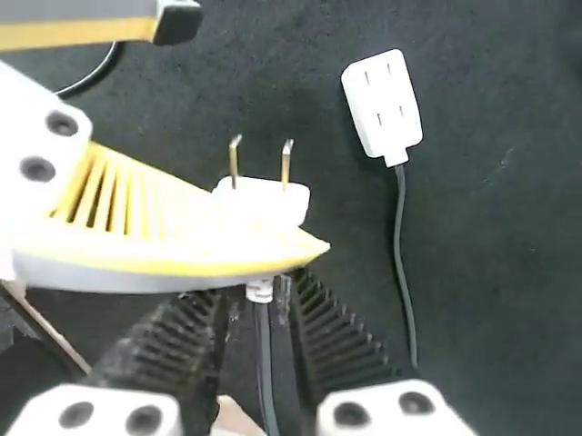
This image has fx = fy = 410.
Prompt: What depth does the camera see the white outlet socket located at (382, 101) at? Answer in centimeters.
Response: about 21.8 centimetres

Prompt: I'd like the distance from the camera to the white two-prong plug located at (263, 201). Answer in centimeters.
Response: about 11.0 centimetres

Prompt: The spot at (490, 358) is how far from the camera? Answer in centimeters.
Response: about 26.5 centimetres

